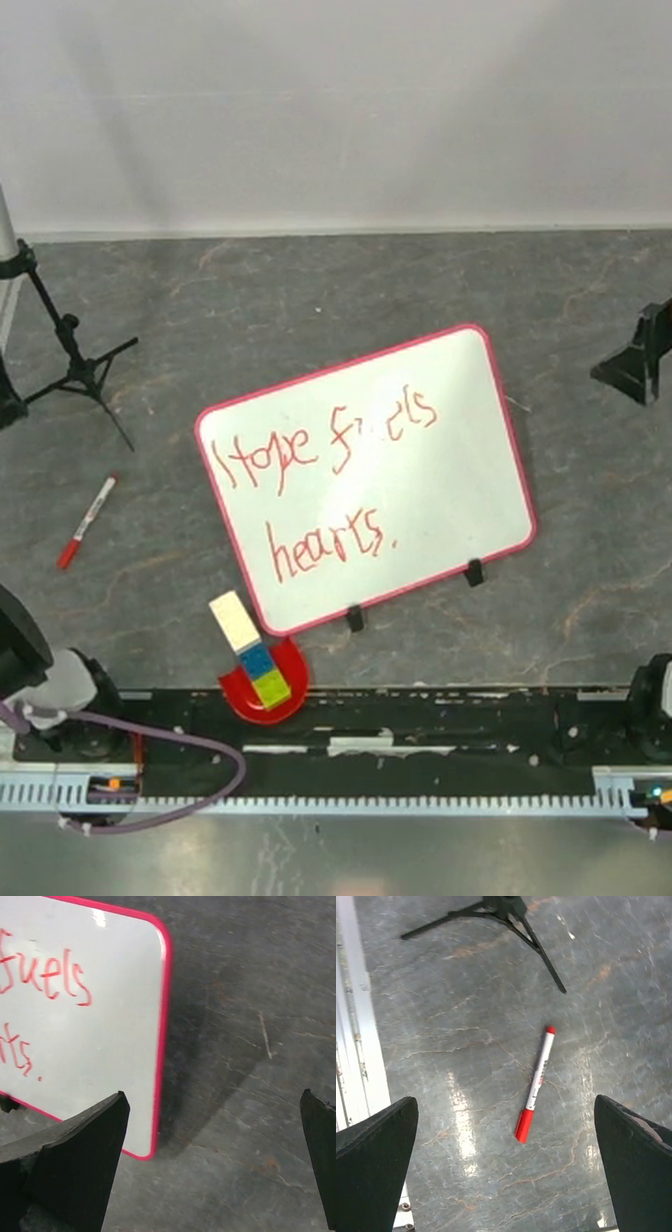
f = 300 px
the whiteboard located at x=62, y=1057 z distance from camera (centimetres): 37
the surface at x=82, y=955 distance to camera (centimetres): 29
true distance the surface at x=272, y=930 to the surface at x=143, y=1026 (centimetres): 28
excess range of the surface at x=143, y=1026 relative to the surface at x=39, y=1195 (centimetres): 21
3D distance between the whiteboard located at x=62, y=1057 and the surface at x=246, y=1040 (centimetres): 23
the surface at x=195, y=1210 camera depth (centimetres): 37
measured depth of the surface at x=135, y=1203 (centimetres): 40
